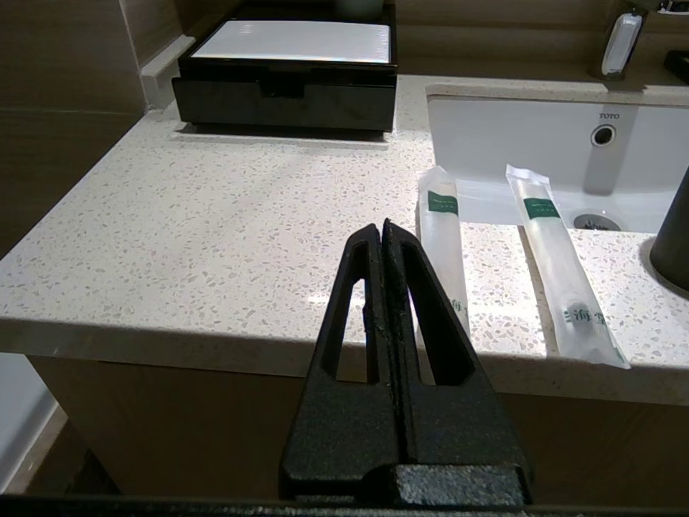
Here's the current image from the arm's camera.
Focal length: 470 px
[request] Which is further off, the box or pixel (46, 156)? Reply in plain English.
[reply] When the box and pixel (46, 156) are compared by camera distance, the farther is pixel (46, 156).
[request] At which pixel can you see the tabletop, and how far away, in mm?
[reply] (206, 237), 350 mm
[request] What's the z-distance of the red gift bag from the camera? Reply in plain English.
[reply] I can't see the red gift bag here.
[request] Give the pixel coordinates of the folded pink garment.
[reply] I don't see any folded pink garment in this image.
